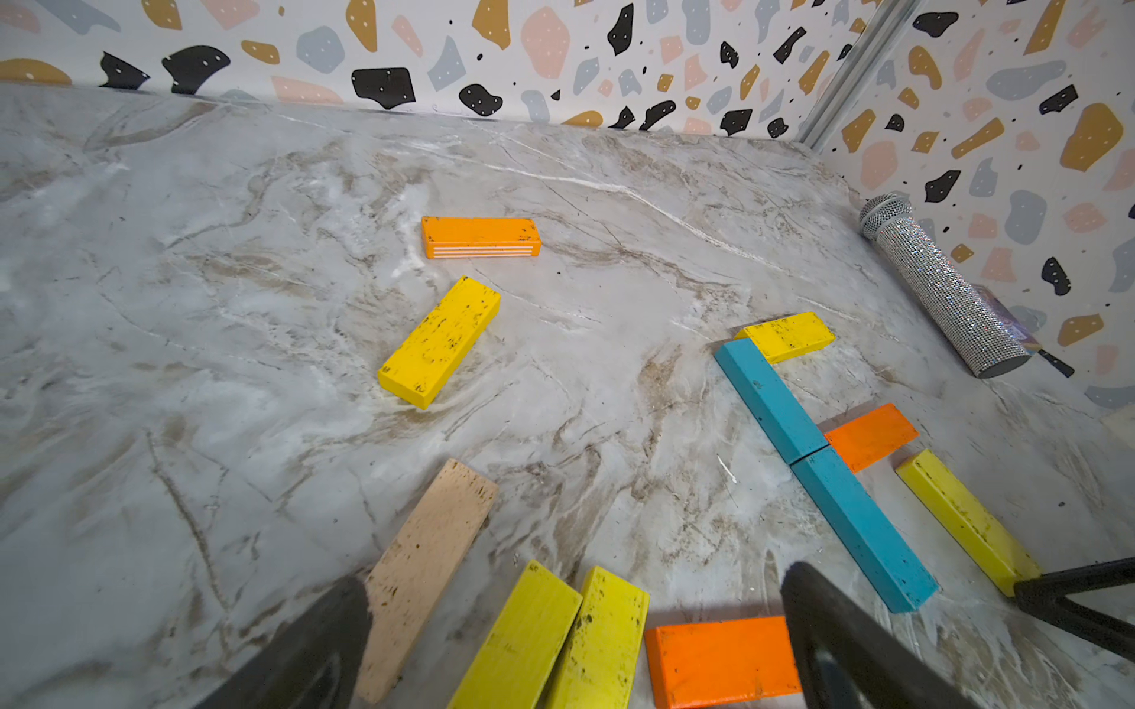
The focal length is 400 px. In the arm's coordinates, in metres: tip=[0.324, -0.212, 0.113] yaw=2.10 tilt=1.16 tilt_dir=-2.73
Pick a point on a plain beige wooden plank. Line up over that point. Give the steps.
Plain beige wooden plank: pixel (411, 574)
Going straight down, the gripper lands at: (505, 642)
Gap right in the image ≈ -0.042 m
Gap up in the image ≈ 0.021 m
Image right, in the arm's axes = (cos(yaw), sin(yaw)) = (cos(2.10), sin(2.10)) = (-0.505, 0.863)
Image up, in the arm's axes = (-sin(yaw), cos(yaw)) = (-0.863, -0.505)
Move = gap right × image right + gap up × image up = -0.042 × (-0.505, 0.863) + 0.021 × (-0.863, -0.505) = (0.003, -0.047) m
Goal = tip + move = (0.324, -0.212) + (0.003, -0.047) = (0.327, -0.259) m
Length of the move = √(0.003² + (-0.047)²) = 0.047 m
Lined up to begin with (within 0.02 m)? 0.047 ≥ 0.02, so no
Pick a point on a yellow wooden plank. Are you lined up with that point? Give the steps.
Yellow wooden plank: pixel (514, 660)
Going straight down, the gripper lands at: (505, 642)
Gap right in the image ≈ 0.004 m
Gap up in the image ≈ -0.006 m
Image right, in the arm's axes = (cos(yaw), sin(yaw)) = (cos(2.10), sin(2.10)) = (-0.505, 0.863)
Image up, in the arm's axes = (-sin(yaw), cos(yaw)) = (-0.863, -0.505)
Move = gap right × image right + gap up × image up = 0.004 × (-0.505, 0.863) + (-0.006) × (-0.863, -0.505) = (0.003, 0.006) m
Goal = tip + move = (0.324, -0.212) + (0.003, 0.006) = (0.327, -0.206) m
Length of the move = √(0.003² + 0.006²) = 0.007 m
Lined up (within 0.02 m)? 0.007 < 0.02, so yes
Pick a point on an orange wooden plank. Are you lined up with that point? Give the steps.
Orange wooden plank: pixel (881, 432)
Going straight down, the gripper lands at: (505, 642)
Gap right in the image ≈ 0.262 m
Gap up in the image ≈ 0.125 m
Image right, in the arm's axes = (cos(yaw), sin(yaw)) = (cos(2.10), sin(2.10)) = (-0.505, 0.863)
Image up, in the arm's axes = (-sin(yaw), cos(yaw)) = (-0.863, -0.505)
Move = gap right × image right + gap up × image up = 0.262 × (-0.505, 0.863) + 0.125 × (-0.863, -0.505) = (-0.240, 0.163) m
Goal = tip + move = (0.324, -0.212) + (-0.240, 0.163) = (0.084, -0.049) m
Length of the move = √((-0.240)² + 0.163²) = 0.290 m
Lined up (within 0.02 m)? 0.290 ≥ 0.02, so no
